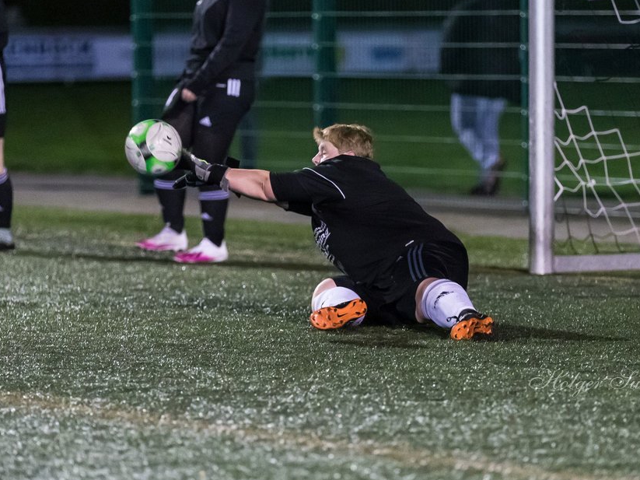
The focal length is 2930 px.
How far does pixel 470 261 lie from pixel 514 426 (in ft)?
27.9

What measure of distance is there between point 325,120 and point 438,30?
15140 mm

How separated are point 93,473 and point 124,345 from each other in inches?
152

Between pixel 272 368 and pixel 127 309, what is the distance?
9.84 ft

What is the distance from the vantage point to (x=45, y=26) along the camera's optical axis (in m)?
76.4

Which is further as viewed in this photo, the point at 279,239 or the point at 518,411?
the point at 279,239

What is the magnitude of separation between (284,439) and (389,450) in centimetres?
41

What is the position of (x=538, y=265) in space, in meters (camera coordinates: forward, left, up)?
(16.18, -1.21, -0.14)

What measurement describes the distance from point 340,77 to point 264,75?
3.06 meters

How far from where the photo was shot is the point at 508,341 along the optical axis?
39.7 feet

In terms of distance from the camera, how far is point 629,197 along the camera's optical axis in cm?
2320

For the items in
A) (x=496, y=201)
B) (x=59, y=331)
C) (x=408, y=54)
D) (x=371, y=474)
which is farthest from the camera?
(x=408, y=54)

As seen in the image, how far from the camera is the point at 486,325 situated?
12.0 m

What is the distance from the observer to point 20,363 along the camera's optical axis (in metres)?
11.4

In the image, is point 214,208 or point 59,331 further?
point 214,208

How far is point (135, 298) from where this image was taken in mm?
14644

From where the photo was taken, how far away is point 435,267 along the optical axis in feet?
40.8

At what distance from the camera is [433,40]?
130 feet

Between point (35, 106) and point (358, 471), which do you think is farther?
point (35, 106)

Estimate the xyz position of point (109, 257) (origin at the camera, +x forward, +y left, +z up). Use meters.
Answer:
(17.70, 1.27, -0.11)

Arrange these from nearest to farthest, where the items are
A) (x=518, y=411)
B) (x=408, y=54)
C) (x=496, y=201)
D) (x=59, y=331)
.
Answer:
(x=518, y=411) < (x=59, y=331) < (x=496, y=201) < (x=408, y=54)

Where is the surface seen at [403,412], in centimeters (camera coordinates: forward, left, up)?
(958, -27, -57)

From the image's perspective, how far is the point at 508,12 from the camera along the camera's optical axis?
22.2 m
